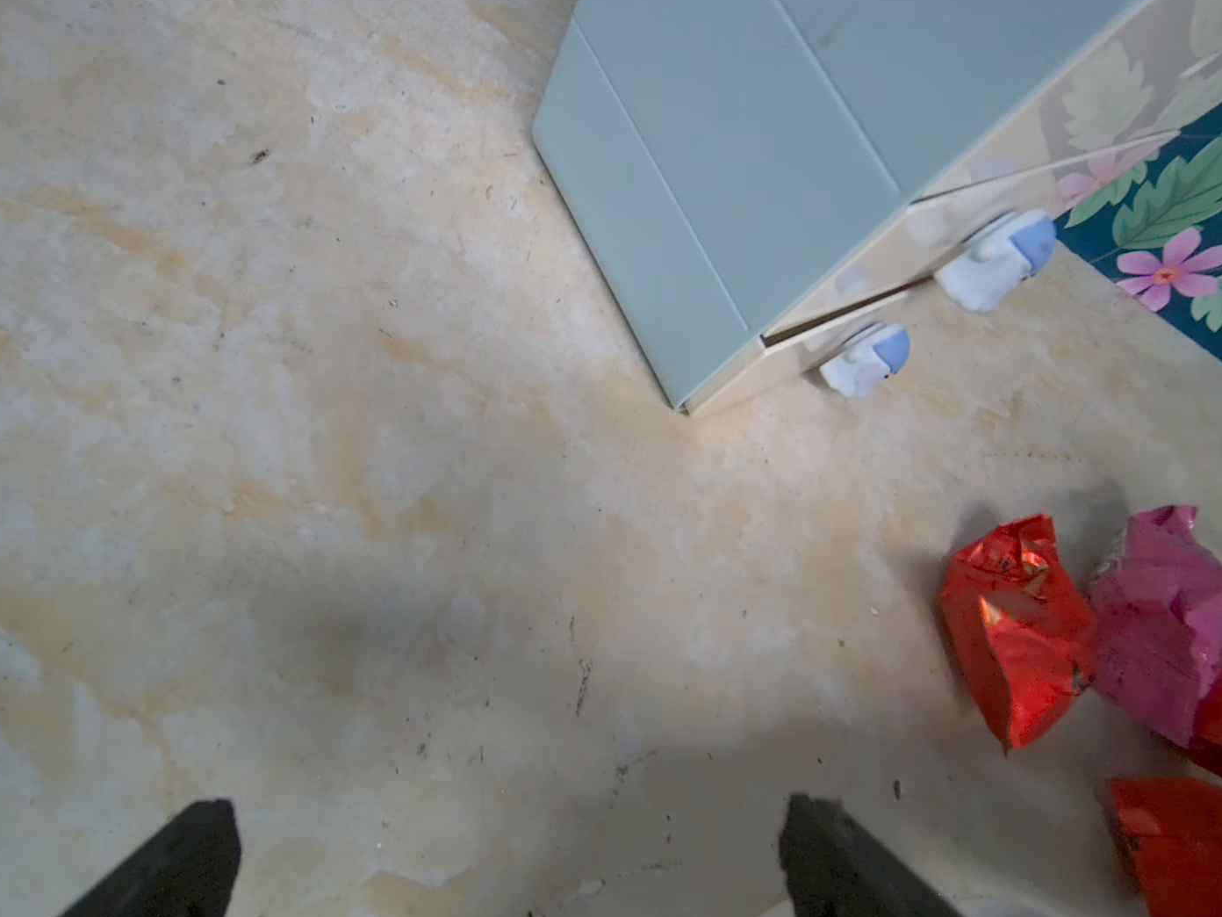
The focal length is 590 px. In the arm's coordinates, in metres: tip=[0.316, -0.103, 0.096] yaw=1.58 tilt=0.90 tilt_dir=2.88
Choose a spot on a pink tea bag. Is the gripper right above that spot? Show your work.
Pink tea bag: pixel (1160, 593)
Where the gripper would land: (434, 795)
Error right in the image ~ 0.267 m
Error up in the image ~ 0.063 m
Image right, in the arm's axes = (cos(yaw), sin(yaw)) = (cos(1.58), sin(1.58)) = (-0.009, 1.000)
Image up, in the arm's axes = (-sin(yaw), cos(yaw)) = (-1.000, -0.009)
Move = error right * image right + error up * image up = 0.267 * (-0.009, 1.000) + 0.063 * (-1.000, -0.009) = (-0.065, 0.266) m
Target = tip + move = (0.316, -0.103) + (-0.065, 0.266) = (0.251, 0.163) m
Length of the move = sqrt((-0.065)**2 + 0.266**2) = 0.274 m
Lined up (within 0.02 m)? 0.274 >= 0.02, so no
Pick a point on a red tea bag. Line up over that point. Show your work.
Red tea bag: pixel (1020, 618)
Where the gripper would land: (434, 795)
Error right in the image ~ 0.199 m
Error up in the image ~ 0.051 m
Image right, in the arm's axes = (cos(yaw), sin(yaw)) = (cos(1.58), sin(1.58)) = (-0.009, 1.000)
Image up, in the arm's axes = (-sin(yaw), cos(yaw)) = (-1.000, -0.009)
Move = error right * image right + error up * image up = 0.199 * (-0.009, 1.000) + 0.051 * (-1.000, -0.009) = (-0.053, 0.199) m
Target = tip + move = (0.316, -0.103) + (-0.053, 0.199) = (0.263, 0.096) m
Length of the move = sqrt((-0.053)**2 + 0.199**2) = 0.206 m
Lined up already (within 0.02 m)? 0.206 >= 0.02, so no
